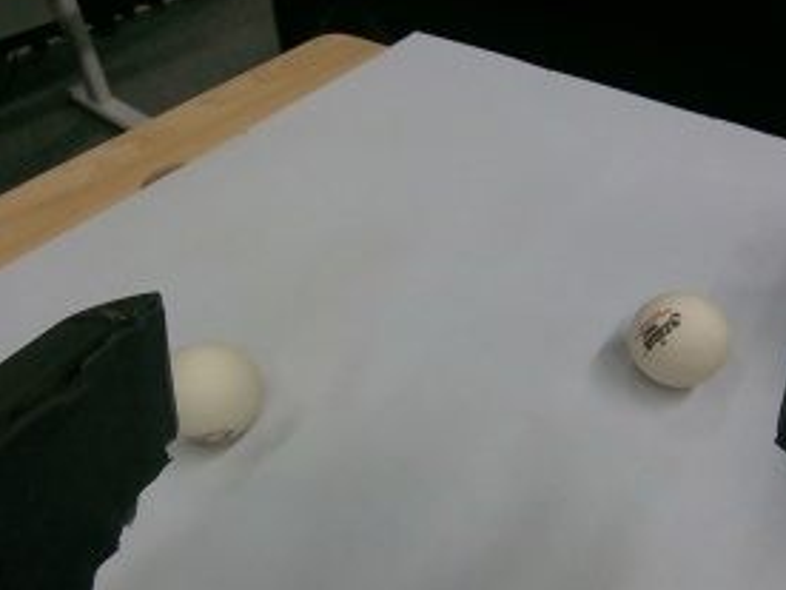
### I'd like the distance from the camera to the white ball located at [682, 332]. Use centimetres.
About 24.3 centimetres

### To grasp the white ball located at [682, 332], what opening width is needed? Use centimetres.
About 3.8 centimetres

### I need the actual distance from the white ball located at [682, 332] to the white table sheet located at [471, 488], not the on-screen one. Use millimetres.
About 103 millimetres

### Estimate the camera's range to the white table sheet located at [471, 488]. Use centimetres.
About 23.4 centimetres

